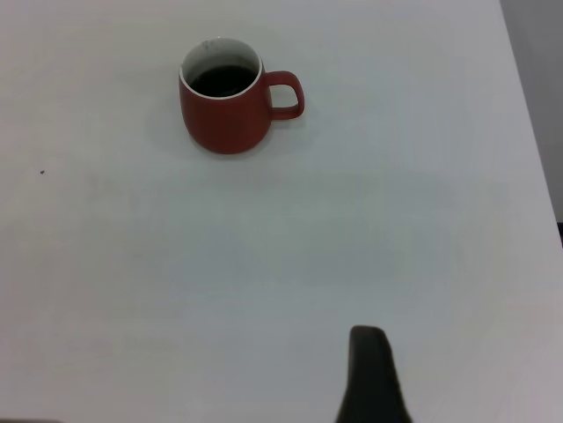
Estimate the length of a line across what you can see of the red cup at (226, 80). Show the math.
Real size ≈ 11.2 cm
Edge pixels: (201, 43), (264, 136)
Apparent size = sqrt((264 - 201)^2 + (136 - 43)^2) = 112 px
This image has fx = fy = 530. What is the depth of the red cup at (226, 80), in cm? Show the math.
Distance = focal length * real size / apparent size = 530 * 11.2 / 112 = 53.0 cm
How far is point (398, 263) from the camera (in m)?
0.510
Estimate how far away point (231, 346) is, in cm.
46.9
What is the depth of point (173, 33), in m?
0.656
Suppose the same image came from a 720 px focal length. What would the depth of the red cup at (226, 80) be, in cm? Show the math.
Distance = focal length * real size / apparent size = 720 * 11.2 / 112 = 72.0 cm
